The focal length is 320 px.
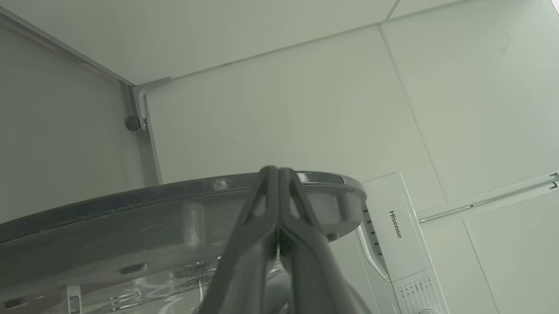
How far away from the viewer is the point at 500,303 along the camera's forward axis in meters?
1.013

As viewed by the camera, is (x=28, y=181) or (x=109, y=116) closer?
(x=28, y=181)

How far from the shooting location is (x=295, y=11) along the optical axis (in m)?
1.010

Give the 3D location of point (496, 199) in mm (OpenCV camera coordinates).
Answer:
(766, 151, 1087)

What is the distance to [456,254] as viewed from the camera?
105.1cm

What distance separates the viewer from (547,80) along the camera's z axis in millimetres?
1153

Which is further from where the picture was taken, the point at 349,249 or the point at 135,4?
the point at 135,4

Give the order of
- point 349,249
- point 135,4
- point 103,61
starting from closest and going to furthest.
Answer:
point 349,249 < point 135,4 < point 103,61

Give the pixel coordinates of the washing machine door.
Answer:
(127,220)

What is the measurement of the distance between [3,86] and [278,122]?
80.5 centimetres

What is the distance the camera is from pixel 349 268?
0.580m

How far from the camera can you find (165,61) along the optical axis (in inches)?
43.53

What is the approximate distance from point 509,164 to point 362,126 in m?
0.539

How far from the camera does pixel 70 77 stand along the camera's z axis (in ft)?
3.408

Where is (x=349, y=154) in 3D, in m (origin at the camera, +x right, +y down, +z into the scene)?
(0.260, -0.008, 1.150)

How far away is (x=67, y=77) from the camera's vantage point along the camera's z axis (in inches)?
40.36

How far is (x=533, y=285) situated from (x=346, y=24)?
1118 mm

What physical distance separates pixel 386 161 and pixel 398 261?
0.608 m
